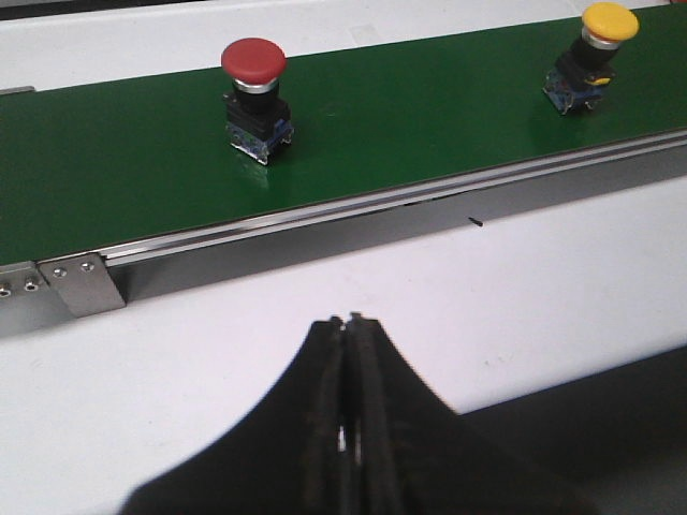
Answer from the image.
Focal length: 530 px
Q1. With pixel x increasing to the right, is the round yellow-capped push button at (612, 21)'s x-coordinate minus the image centre's x negative or positive?
A1. positive

Q2. If the box drawn around the red button at (251, 59) is expanded until it covers the green conveyor belt at (108, 163) too, which vertical edge of the box stays where it was, the left or right one?
A2. right

Q3. If the green conveyor belt at (108, 163) had been mistakenly moved to exactly where the round yellow-capped push button at (612, 21) is, which way would it need to go back in the image, right or left?
A3. left

